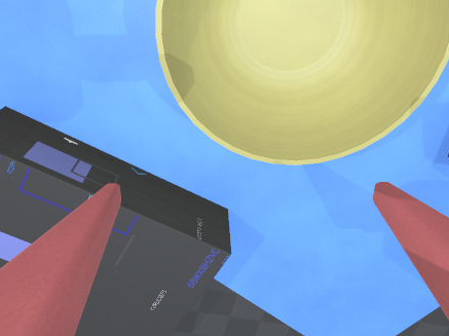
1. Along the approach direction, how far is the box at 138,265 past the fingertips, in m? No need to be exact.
0.10 m
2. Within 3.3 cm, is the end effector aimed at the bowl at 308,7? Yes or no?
no
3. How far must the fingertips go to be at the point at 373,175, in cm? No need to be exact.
20 cm
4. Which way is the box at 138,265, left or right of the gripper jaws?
left
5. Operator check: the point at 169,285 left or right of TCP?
left
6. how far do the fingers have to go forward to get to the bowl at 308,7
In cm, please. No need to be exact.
14 cm
